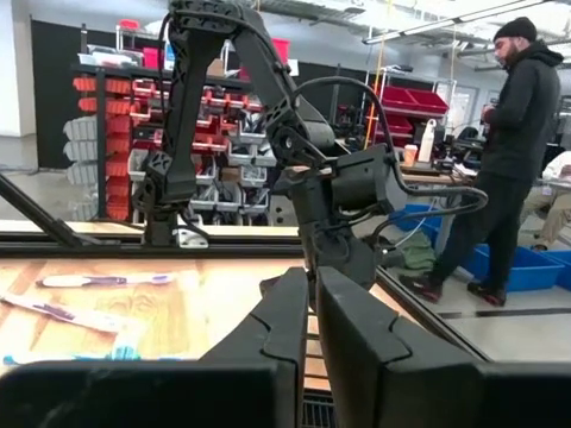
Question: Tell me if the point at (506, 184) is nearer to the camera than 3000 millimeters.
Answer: yes

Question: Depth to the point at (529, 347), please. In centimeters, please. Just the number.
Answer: 209.4

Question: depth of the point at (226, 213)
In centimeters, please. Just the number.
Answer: 236.7

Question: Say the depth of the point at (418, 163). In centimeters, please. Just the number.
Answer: 294.0

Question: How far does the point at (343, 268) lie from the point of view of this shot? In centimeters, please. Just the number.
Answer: 42.8

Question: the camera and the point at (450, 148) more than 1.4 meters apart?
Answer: yes

